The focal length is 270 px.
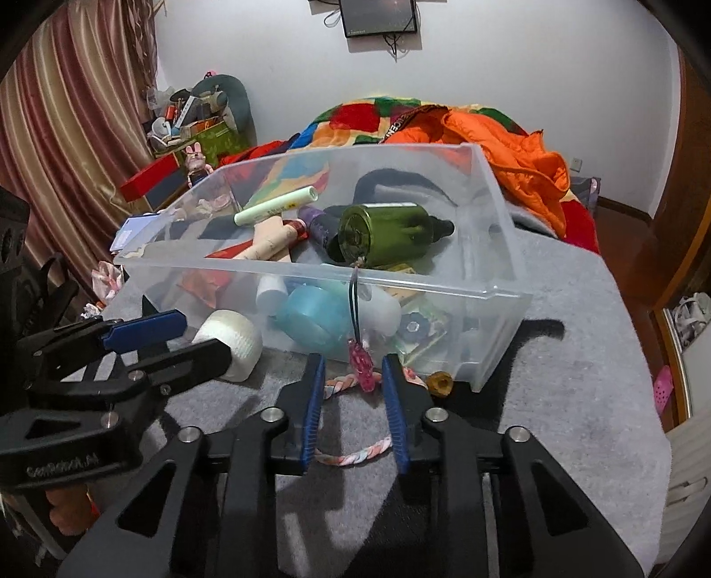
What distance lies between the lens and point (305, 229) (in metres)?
0.230

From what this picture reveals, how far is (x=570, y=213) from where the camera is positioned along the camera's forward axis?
0.467 metres

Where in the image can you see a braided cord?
(351,451)

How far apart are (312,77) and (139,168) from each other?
4.245ft

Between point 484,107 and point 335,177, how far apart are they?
0.812 meters

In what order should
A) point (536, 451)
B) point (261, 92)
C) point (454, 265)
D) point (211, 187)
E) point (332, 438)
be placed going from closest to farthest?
point (536, 451), point (332, 438), point (454, 265), point (211, 187), point (261, 92)

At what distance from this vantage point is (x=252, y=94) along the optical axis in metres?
1.415

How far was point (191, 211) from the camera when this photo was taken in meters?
0.224

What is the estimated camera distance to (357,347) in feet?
0.410

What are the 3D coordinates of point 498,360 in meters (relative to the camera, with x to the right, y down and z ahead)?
(0.065, 0.028, 0.105)

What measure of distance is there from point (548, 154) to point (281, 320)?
1.758 ft

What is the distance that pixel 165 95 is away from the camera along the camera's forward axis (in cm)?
127.1

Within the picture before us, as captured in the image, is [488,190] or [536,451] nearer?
[536,451]

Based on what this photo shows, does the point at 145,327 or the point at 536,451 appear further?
the point at 145,327

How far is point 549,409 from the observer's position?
4.28 inches

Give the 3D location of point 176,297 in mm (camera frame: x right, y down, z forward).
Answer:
(-116, 1, 158)

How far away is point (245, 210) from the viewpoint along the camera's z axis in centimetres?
27.6
